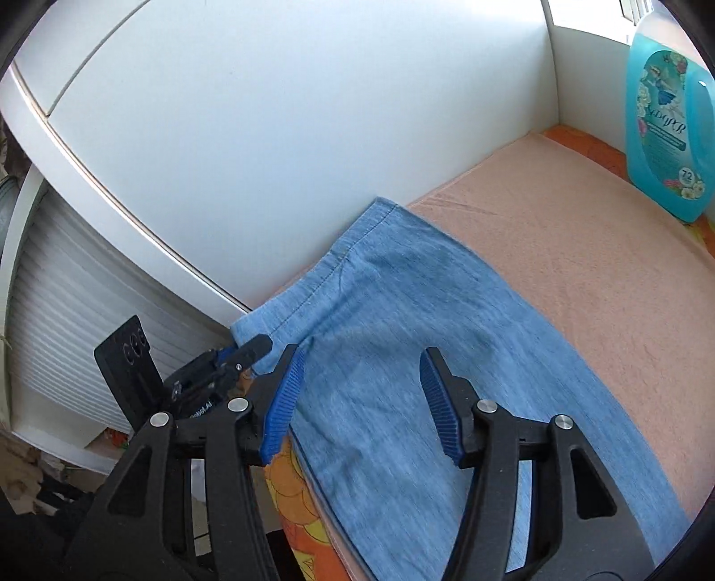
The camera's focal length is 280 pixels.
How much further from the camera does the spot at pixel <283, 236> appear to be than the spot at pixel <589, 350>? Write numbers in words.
thirteen centimetres

